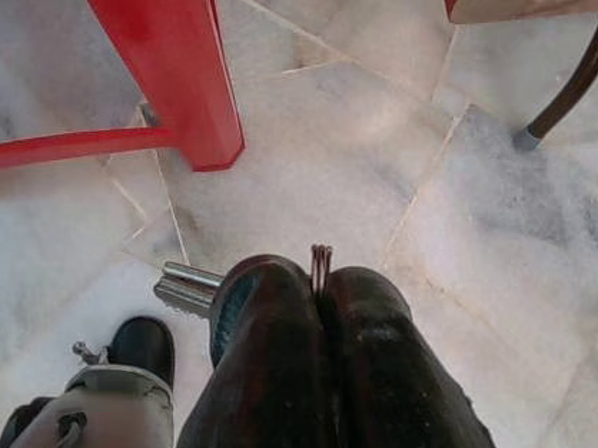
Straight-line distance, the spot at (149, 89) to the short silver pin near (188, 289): 35 centimeters.
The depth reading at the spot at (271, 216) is 66 centimeters.
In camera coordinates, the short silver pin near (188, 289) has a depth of 11 centimeters.
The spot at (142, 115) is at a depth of 65 centimeters.
